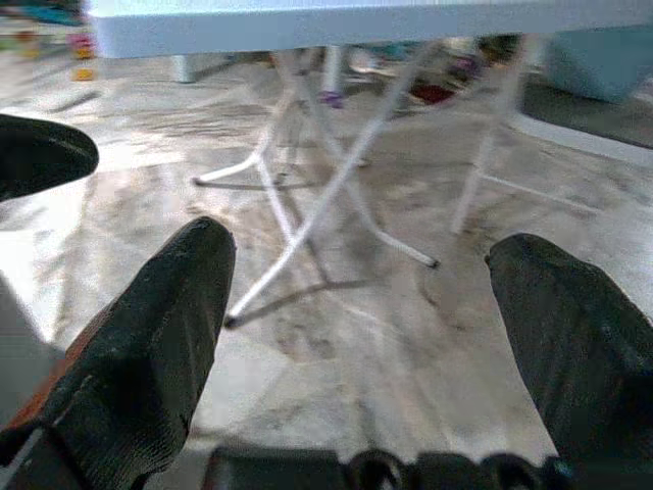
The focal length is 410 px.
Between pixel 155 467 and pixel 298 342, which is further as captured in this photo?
pixel 298 342

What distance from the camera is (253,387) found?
0.869 m

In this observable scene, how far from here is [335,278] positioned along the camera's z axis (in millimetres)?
1071

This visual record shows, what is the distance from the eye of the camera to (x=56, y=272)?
1.020m

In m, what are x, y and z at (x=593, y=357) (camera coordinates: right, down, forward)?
(0.042, 0.018, 0.065)

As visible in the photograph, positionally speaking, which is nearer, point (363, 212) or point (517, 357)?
point (517, 357)

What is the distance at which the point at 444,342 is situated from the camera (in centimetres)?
96.9

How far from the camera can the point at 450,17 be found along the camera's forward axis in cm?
47.9

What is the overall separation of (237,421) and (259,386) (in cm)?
8.1

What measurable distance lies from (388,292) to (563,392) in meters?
0.993

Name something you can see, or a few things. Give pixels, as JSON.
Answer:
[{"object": "table legs", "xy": [327, 194]}]

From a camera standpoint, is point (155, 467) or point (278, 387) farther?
point (278, 387)

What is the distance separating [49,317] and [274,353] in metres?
0.518

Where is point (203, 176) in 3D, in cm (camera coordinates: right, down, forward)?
(-38.5, -20.7, 130.8)

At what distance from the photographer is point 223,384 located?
2.850ft

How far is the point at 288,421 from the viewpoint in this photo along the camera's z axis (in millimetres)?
830

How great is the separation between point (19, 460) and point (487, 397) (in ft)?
3.202

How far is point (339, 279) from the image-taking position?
106.9cm
